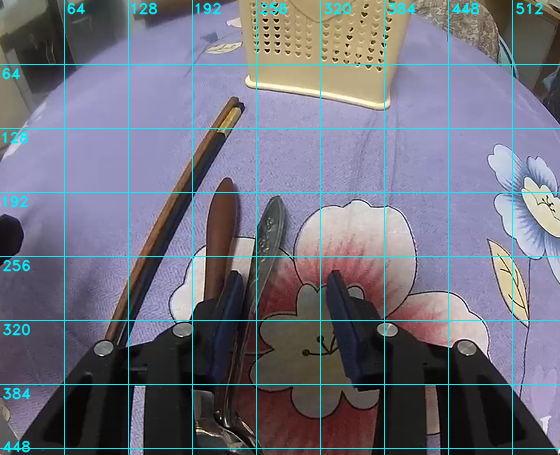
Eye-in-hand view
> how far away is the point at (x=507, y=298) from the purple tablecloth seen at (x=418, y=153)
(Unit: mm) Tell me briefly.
approx 120mm
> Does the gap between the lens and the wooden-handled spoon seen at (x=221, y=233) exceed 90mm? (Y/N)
Y
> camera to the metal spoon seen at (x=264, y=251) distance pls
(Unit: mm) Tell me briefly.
About 131mm.
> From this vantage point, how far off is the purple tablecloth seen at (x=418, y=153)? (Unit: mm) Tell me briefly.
Depth: 178mm.
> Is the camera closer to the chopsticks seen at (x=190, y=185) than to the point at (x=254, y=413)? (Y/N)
N
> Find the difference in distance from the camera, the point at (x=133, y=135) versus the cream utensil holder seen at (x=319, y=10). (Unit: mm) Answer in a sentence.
It's 47mm deeper.
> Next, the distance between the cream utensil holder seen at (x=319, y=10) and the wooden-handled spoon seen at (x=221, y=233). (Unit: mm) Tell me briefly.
166mm
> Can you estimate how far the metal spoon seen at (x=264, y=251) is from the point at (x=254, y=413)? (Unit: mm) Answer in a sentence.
It's about 76mm.
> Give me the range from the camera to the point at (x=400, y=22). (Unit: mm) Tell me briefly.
138mm or so.
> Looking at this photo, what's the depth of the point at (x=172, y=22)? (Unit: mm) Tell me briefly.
Somewhere near 388mm.
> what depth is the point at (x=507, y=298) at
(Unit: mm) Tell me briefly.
Looks like 117mm.
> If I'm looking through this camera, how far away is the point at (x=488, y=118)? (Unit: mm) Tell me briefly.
Estimated at 206mm.
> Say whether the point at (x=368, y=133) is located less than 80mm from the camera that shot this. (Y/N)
N
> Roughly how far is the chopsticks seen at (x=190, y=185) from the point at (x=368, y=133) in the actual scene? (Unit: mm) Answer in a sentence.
That's roughly 131mm.
